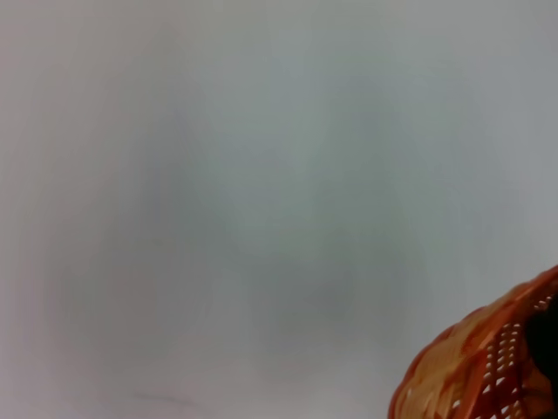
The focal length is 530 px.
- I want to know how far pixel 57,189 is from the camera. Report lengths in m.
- 0.233m
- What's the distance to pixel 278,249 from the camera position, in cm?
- 26.2cm
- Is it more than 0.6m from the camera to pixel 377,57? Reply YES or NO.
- NO
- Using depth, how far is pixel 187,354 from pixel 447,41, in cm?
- 21.6cm
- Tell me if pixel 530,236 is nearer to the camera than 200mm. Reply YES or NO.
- NO
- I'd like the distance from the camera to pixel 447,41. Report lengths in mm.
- 298mm
